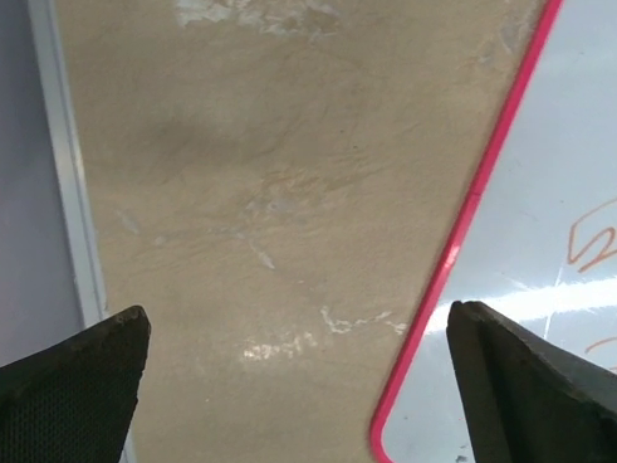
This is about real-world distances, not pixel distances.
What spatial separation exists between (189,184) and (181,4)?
0.08 metres

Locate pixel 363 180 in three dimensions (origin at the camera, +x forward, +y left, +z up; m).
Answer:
(0.256, -0.026, 0.024)

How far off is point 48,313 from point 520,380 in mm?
228

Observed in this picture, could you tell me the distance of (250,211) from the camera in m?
0.26

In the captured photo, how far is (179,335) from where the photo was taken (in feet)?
0.88

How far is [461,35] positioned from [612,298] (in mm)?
155

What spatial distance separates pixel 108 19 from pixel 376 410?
22.6 centimetres

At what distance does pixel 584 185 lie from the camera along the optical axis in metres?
0.26

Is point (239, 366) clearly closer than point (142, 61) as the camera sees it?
No

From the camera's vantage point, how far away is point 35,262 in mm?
257

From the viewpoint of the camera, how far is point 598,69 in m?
0.25

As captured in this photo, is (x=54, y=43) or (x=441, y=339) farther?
(x=441, y=339)

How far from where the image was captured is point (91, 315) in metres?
0.26

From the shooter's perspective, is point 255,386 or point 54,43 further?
point 255,386

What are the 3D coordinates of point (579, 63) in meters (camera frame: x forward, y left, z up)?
(0.246, -0.128, 0.079)

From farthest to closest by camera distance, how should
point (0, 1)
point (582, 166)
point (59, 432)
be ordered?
point (582, 166), point (0, 1), point (59, 432)

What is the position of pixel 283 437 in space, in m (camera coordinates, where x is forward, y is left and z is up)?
(0.282, 0.013, -0.106)

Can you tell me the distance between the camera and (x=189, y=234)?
0.26 m

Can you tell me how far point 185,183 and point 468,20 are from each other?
150 mm

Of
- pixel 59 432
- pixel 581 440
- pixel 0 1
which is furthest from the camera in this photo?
pixel 0 1

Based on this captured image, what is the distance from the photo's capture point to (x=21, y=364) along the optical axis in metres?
0.10

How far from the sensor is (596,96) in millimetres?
249

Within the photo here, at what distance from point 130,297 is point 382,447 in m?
0.15
